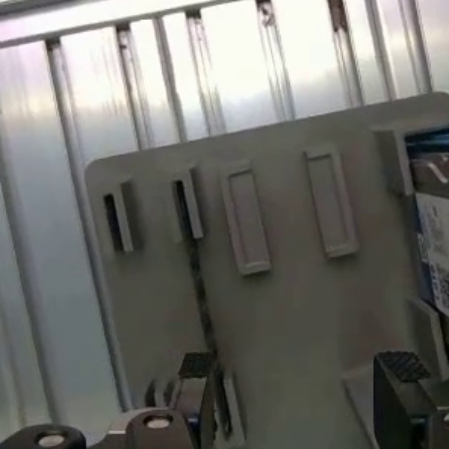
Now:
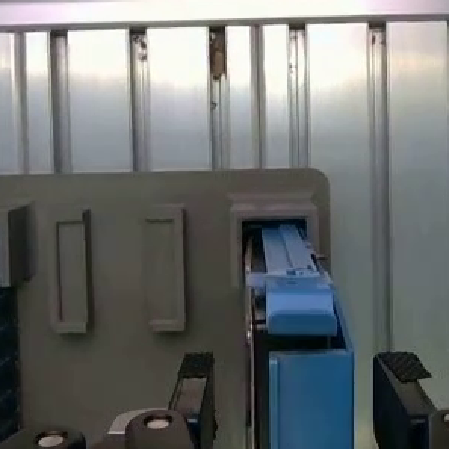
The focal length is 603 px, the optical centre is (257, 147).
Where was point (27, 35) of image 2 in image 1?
[164, 19]
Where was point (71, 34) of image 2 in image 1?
[205, 11]
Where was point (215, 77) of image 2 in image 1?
[335, 30]
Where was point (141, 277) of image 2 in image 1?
[307, 213]
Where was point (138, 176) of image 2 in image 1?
[290, 123]
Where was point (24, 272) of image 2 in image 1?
[205, 226]
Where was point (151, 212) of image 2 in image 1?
[311, 151]
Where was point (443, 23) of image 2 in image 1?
out of view
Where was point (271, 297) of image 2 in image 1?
out of view
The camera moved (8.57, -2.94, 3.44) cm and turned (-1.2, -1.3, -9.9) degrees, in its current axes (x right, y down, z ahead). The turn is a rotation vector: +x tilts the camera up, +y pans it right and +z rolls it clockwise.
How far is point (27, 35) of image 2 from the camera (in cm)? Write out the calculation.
Match in image 1: (164, 19)
Lens distortion: small
Without the rotation = (164, 19) rotated by (1.2, 1.3, 9.9) degrees = (202, -7)
Parallax in x = 202 - 27 = 175 px
Pixels from centre = 202 - 257 = -55 px
Depth = (focal length * move right - pixels from centre * move ahead) / parallax = (603 * 8.57 - (-55) * 3.44) / 175 = (5167.71 - (-189.2)) / 175 = 5356.91 / 175 = 30.6 cm
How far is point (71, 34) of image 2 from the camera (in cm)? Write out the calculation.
Match in image 1: (205, 11)
Lens distortion: small
Without the rotation = (205, 11) rotated by (1.2, 1.3, 9.9) degrees = (244, -8)
Parallax in x = 244 - 71 = 173 px
Pixels from centre = 244 - 257 = -13 px
Depth = (focal length * move right - pixels from centre * move ahead) / parallax = (603 * 8.57 - (-13) * 3.44) / 173 = (5167.71 - (-44.72)) / 173 = 5212.43 / 173 = 30.1 cm
